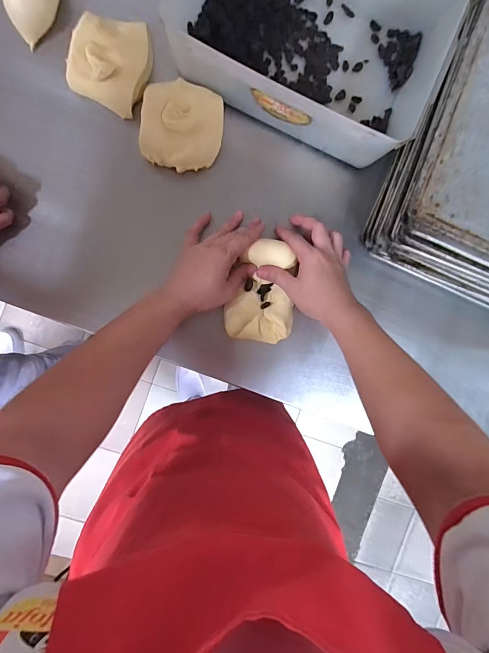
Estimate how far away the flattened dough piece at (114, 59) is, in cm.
46.3
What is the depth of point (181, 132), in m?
0.45
